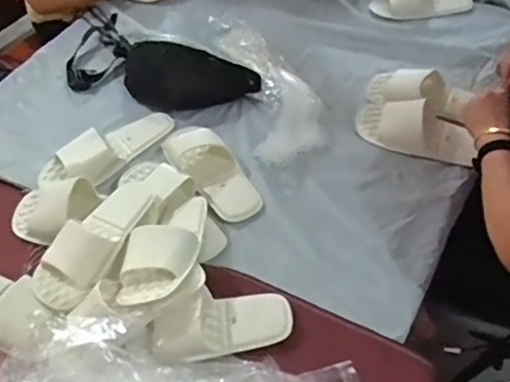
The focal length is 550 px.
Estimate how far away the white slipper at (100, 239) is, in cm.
83.4
